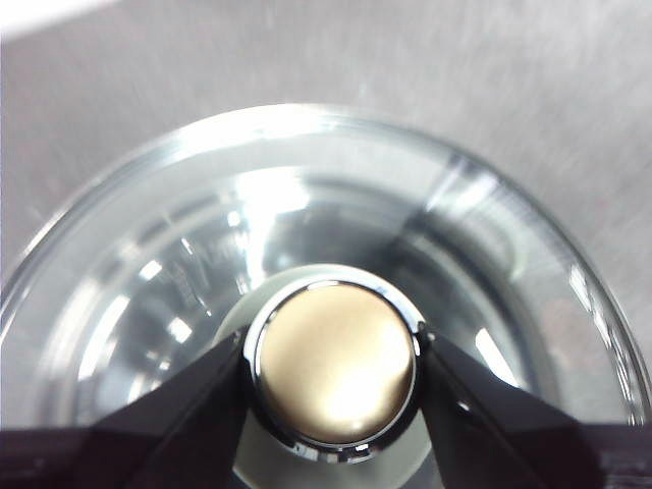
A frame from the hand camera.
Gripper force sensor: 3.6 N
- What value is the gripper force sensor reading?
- The gripper force sensor reads 3.6 N.
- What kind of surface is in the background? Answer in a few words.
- A plain grey surface
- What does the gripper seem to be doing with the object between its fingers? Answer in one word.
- Grasping
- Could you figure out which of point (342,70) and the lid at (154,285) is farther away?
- point (342,70)
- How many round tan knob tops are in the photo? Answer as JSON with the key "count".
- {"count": 1}
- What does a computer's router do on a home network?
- A router passes data between the devices on the home network and the internet.
